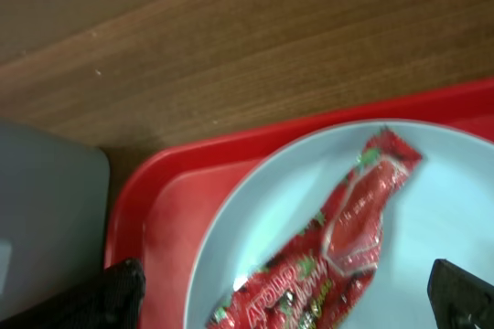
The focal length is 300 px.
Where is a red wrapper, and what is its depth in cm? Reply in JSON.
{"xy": [300, 293], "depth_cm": 14.1}
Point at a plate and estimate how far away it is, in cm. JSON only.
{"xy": [481, 213], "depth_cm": 13.4}
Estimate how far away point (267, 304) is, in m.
0.14
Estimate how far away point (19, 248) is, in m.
0.16
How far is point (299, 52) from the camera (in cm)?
20.1
